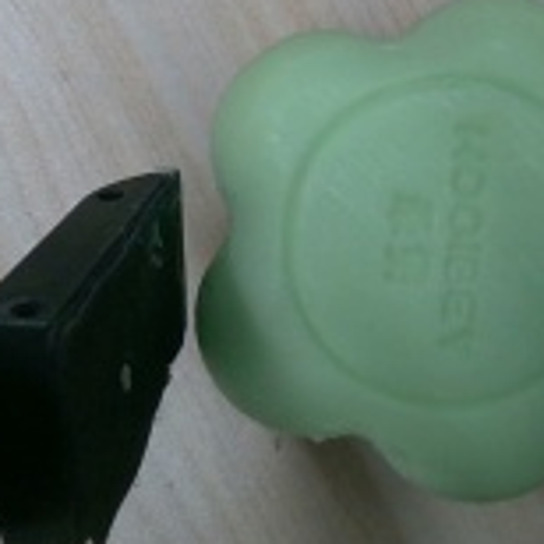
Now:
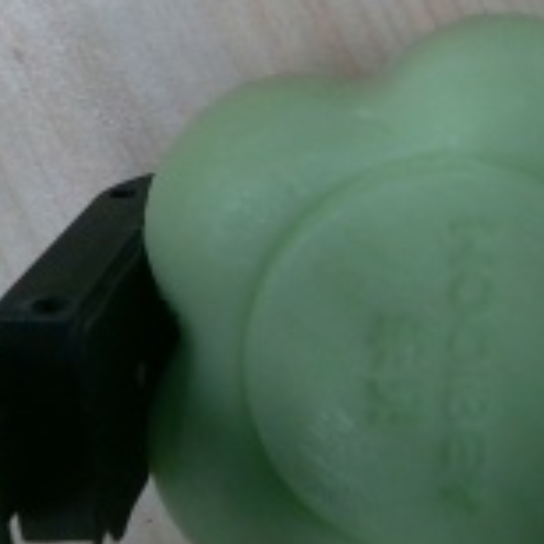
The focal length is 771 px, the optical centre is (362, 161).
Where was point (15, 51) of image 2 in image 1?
[62, 71]
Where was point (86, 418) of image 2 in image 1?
moved
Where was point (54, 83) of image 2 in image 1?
[94, 96]
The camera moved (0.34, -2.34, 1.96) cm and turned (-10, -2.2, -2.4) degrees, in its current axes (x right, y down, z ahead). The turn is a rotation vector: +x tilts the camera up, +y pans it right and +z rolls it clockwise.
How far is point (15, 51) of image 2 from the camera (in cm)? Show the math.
Match in image 1: (62, 71)
Lens distortion: small
With the camera's turn undone = (62, 71) rotated by (10, 2.2, 2.4) degrees = (92, -80)
Shift in y = -80 - 51 = -131 px
Pixels from centre = -80 - 161 = -241 px
Depth = (focal length * move down - pixels from centre * move ahead) / shift = (771 * (-2.34) - (-241) * 1.96) / (-131) = (-1804.14 - (-472.36)) / (-131) = -1331.78 / (-131) = 10.2 cm
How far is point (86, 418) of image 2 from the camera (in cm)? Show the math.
Match in image 1: it moved, so can't triangulate
Estimated depth ~ 6.6 cm
